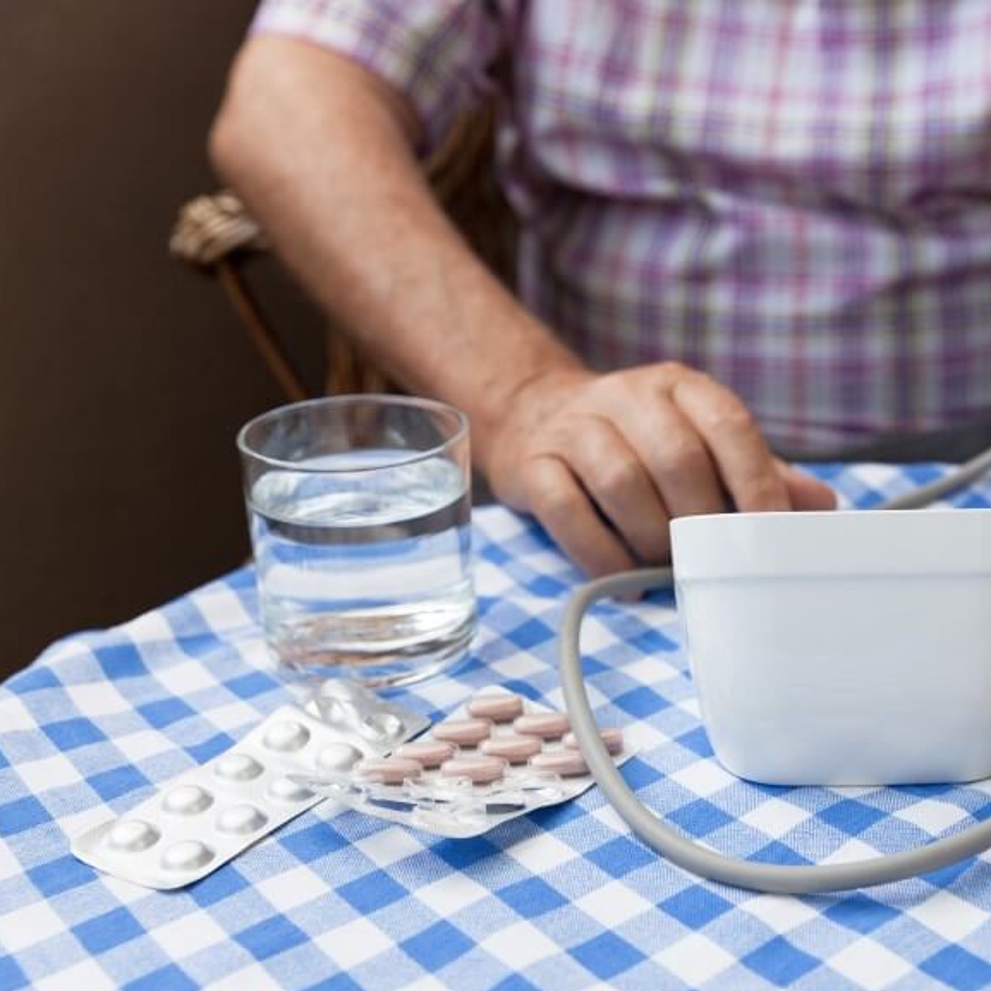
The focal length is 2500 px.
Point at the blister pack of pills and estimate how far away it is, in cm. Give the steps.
Location: (244, 787)
Edges: (100, 869), (399, 708)
Span in pixels = √((399 − 100)² + (869 − 708)²) = 340 px
Real span ≈ 9.9 cm
Depth = focal length × real span ÷ span in pixels = 2500 × 9.9 ÷ 340 = 72.8 cm
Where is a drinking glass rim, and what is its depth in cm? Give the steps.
Location: (352, 402)
Edges: (237, 437), (468, 423)
Span in pixels = √((468 − 237)² + (437 − 423)²) = 231 px
Real span ≈ 7.9 cm
Depth = focal length × real span ÷ span in pixels = 2500 × 7.9 ÷ 231 = 85.5 cm
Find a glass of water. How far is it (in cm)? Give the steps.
Location: (363, 536)
Edges: (342, 399), (380, 684)
Span in pixels = √((380 − 342)² + (684 − 399)²) = 288 px
Real span ≈ 9.3 cm
Depth = focal length × real span ÷ span in pixels = 2500 × 9.3 ÷ 288 = 80.7 cm
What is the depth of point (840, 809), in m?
0.720
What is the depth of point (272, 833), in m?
0.713
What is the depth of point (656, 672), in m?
0.810
